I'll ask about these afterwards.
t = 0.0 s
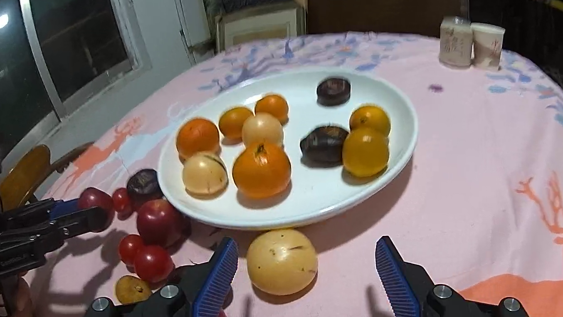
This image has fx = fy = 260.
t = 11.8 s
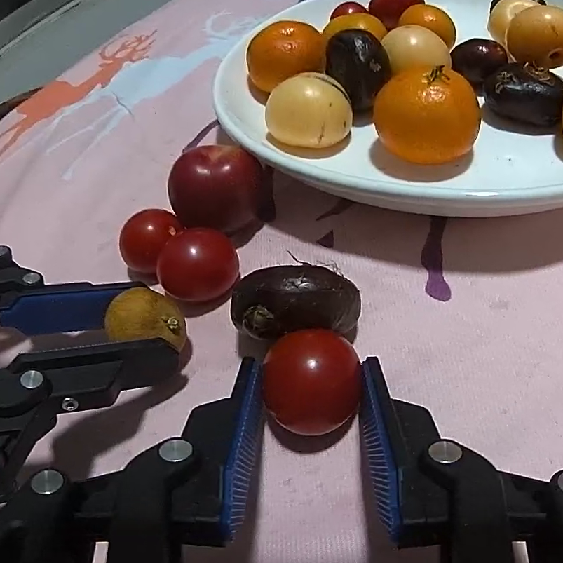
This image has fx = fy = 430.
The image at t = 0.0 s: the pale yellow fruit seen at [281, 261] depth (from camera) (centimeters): 13.4
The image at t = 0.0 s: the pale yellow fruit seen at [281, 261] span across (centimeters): 4.1
